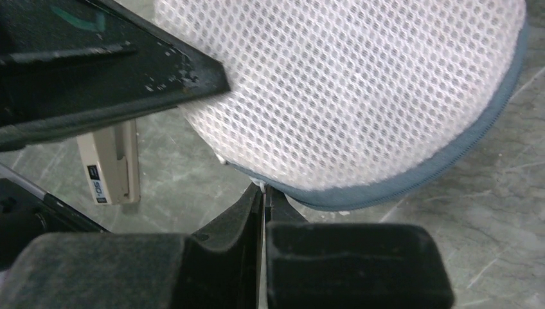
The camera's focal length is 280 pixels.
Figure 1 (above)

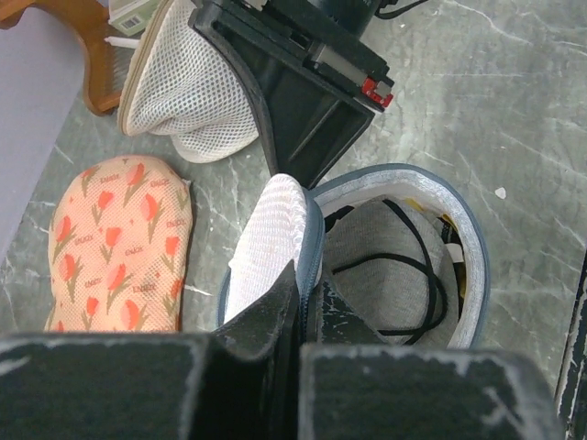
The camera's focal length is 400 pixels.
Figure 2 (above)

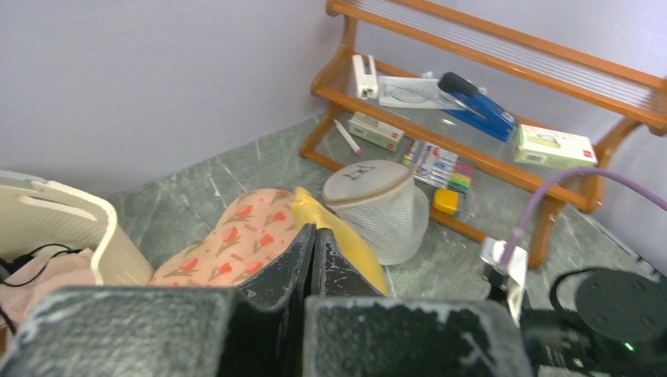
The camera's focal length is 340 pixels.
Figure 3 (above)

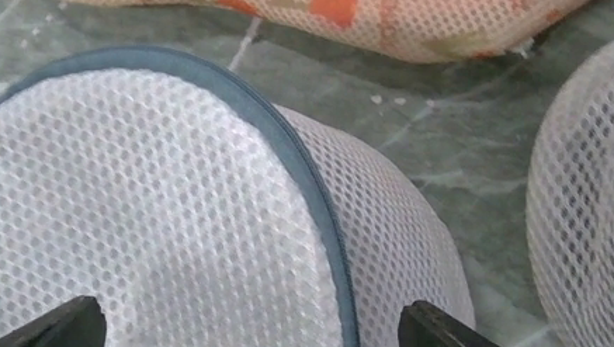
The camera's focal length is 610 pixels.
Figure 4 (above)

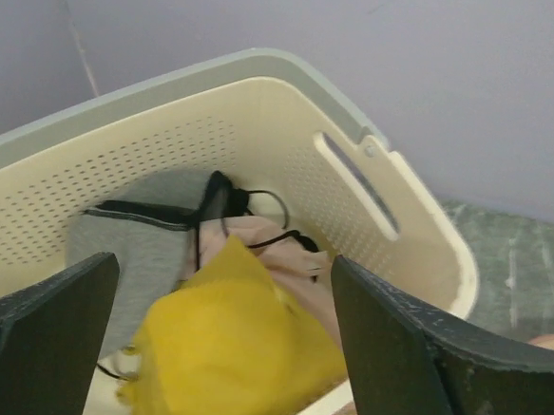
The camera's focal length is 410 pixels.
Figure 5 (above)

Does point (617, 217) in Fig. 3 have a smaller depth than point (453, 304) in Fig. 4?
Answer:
no
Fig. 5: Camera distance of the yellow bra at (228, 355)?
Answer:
around 30.3 centimeters
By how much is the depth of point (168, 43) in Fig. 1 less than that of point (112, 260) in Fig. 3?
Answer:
28.9 centimeters
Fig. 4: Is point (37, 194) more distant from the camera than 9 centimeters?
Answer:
yes
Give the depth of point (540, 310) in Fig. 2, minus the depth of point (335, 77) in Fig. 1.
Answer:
17.3 centimeters
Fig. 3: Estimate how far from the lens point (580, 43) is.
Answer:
around 60.9 centimeters
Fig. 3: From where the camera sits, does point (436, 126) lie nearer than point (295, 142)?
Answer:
yes
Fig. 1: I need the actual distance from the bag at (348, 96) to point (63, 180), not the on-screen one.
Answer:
around 37.4 centimeters
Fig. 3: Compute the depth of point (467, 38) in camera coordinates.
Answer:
around 51.0 centimeters
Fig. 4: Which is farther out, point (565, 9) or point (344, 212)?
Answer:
point (565, 9)
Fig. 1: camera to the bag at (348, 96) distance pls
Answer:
around 12.2 centimeters
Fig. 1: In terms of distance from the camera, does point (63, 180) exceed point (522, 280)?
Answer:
yes
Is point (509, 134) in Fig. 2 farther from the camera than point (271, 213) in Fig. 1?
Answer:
yes
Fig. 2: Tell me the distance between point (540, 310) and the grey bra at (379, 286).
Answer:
around 14.5 centimeters
